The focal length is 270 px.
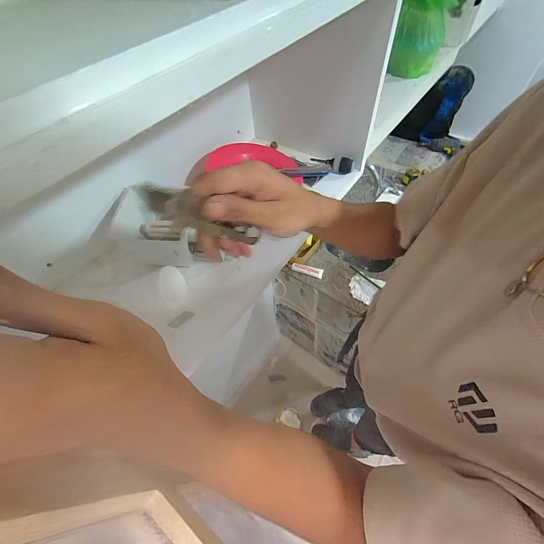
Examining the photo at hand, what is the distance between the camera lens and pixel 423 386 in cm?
33.3

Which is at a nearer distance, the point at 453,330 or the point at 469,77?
the point at 453,330

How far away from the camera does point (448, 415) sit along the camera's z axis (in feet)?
0.932

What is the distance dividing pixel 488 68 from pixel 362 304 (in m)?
1.558

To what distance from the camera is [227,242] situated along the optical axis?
0.865ft

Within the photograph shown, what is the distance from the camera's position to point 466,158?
28.1 cm

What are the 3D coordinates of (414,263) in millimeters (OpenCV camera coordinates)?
(193, -11, 362)

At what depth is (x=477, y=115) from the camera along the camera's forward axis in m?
1.682

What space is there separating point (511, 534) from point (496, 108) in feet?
7.599

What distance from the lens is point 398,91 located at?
0.838 meters

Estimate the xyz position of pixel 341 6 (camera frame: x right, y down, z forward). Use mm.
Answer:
(79, -303, 309)

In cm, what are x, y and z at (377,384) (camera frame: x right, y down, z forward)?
(17.5, 18.7, 44.3)

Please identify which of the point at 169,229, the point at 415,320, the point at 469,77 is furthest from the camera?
the point at 469,77

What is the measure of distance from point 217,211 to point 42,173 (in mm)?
114

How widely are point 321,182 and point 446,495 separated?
0.584m

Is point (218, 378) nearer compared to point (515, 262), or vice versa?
point (515, 262)

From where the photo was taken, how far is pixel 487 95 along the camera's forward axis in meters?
1.625

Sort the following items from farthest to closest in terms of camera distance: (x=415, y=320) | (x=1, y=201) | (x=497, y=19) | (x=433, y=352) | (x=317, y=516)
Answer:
(x=497, y=19) → (x=415, y=320) → (x=433, y=352) → (x=317, y=516) → (x=1, y=201)

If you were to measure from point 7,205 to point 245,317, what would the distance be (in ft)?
6.295

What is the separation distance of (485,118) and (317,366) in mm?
1967

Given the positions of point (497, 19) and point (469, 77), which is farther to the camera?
point (469, 77)

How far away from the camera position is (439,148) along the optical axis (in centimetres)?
168.9

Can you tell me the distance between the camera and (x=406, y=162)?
5.281 feet
